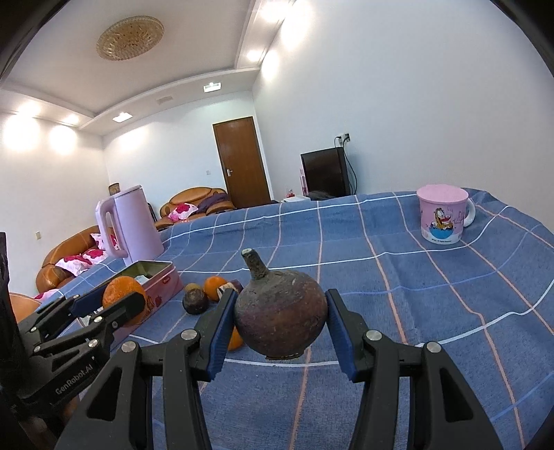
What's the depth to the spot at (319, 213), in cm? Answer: 44.6cm
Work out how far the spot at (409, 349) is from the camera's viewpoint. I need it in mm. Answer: 64mm
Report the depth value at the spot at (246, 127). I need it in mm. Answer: 4073mm
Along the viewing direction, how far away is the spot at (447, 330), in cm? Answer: 13.6cm
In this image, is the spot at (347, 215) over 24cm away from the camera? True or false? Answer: True
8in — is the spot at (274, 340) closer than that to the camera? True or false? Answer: True
